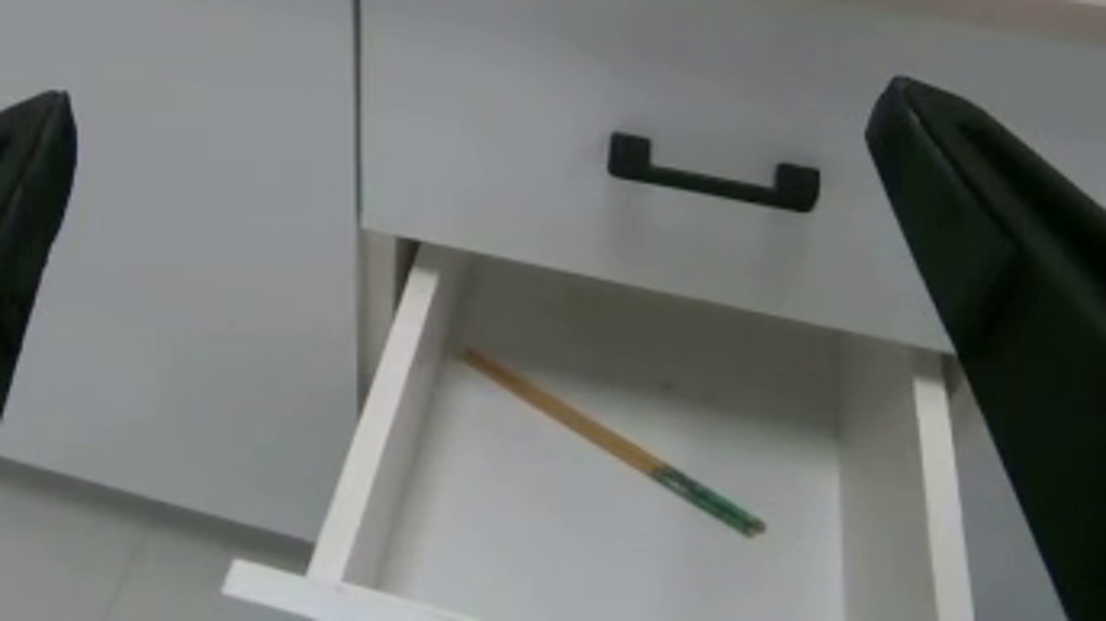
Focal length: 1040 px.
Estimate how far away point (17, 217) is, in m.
0.109
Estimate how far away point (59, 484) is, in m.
1.037
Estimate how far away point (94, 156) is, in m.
0.642
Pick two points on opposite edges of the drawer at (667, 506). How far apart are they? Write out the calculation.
Real size ≈ 33.2 cm
Edge pixels: (355, 439), (965, 570)
Size in the image = sqrt((965 - 355)^2 + (570 - 439)^2) = 624 px
